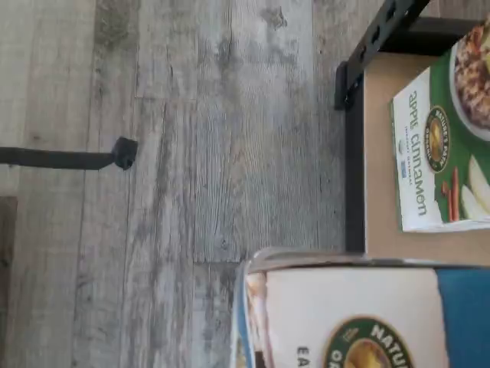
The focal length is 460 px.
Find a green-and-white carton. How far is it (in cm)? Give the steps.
Position in the image: (441, 111)
Edges: (439, 58), (439, 231)
Span in pixels = 231 - 58 = 173 px
Actual span ≈ 13.0 cm
Distance from the camera = focal length * actual span / span in pixels = 460 * 13.0 / 173 = 34.6 cm
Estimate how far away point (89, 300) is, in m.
0.47
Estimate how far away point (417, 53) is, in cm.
44.5
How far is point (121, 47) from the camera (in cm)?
51.7
